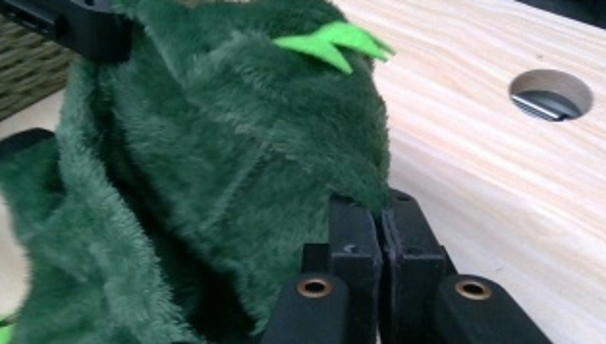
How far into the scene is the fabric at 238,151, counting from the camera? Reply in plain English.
11.0cm or so.
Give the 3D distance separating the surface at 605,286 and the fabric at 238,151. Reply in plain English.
The distance is about 18.0cm.
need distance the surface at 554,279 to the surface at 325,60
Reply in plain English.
Roughly 16.1cm in a straight line.
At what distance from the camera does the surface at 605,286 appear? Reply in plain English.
I'd estimate 18.1cm.
